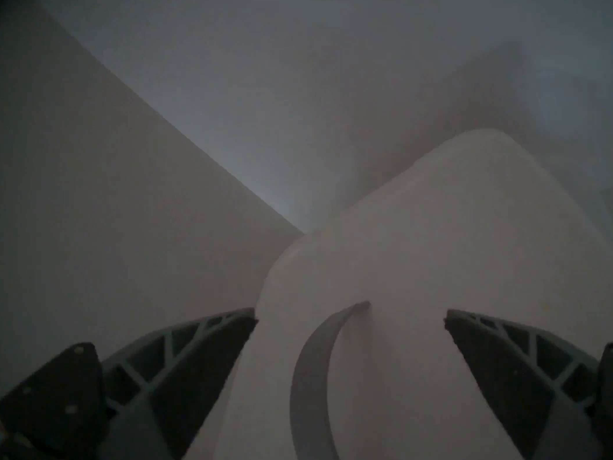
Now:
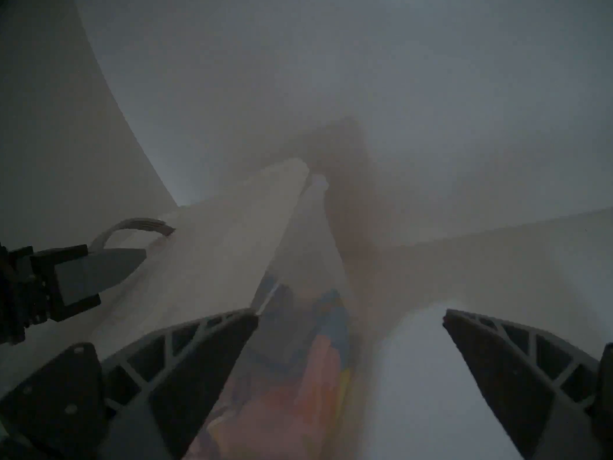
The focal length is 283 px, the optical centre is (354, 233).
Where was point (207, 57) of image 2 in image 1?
[267, 7]
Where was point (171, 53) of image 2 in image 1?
[211, 22]
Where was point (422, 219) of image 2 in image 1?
[610, 157]
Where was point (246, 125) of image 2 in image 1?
[348, 87]
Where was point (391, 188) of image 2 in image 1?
[572, 124]
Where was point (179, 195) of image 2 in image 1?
[275, 197]
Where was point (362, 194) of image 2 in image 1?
[530, 140]
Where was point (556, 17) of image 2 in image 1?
out of view
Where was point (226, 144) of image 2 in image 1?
[324, 121]
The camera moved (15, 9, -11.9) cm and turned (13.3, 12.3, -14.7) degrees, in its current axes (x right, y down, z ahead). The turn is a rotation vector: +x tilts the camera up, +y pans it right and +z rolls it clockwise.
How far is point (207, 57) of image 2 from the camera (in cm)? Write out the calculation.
In image 1: (267, 7)
Lens distortion: too large to triangulate
Estimated depth ~ 45.1 cm
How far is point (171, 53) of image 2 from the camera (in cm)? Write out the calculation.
In image 1: (211, 22)
Lens distortion: too large to triangulate
Estimated depth ~ 45.8 cm
